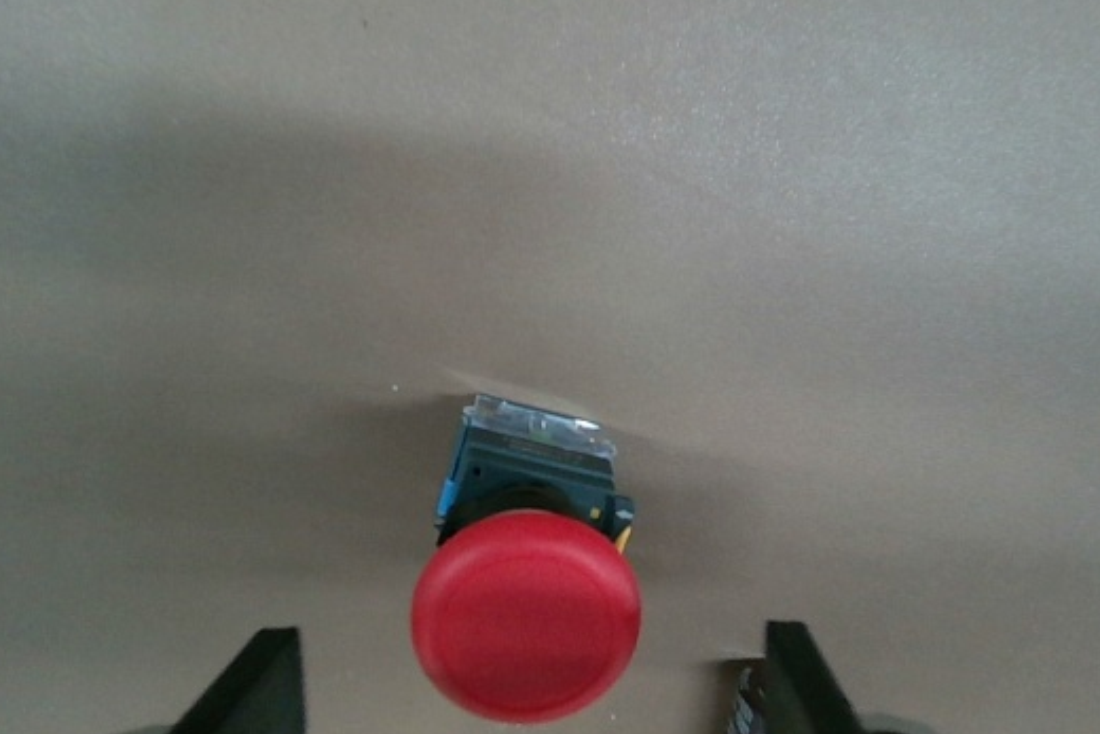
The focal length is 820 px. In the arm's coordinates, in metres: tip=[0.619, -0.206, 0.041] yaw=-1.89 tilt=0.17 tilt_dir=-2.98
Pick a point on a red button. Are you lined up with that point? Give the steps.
Red button: at (525, 608)
Spot straight below the gripper: (536, 647)
Gap right in the image ≈ -0.002 m
Gap up in the image ≈ 0.025 m
Image right, in the arm's axes = (cos(yaw), sin(yaw)) = (cos(-1.89), sin(-1.89)) = (-0.314, -0.949)
Image up, in the arm's axes = (-sin(yaw), cos(yaw)) = (0.949, -0.314)
Move = gap right × image right + gap up × image up = -0.002 × (-0.314, -0.949) + 0.025 × (0.949, -0.314) = (0.024, -0.006) m
Target = tip + move = (0.619, -0.206) + (0.024, -0.006) = (0.643, -0.212) m
Distance to move = √(0.024² + (-0.006)²) = 0.025 m
Lined up (within 0.02 m)? 0.025 ≥ 0.02, so no
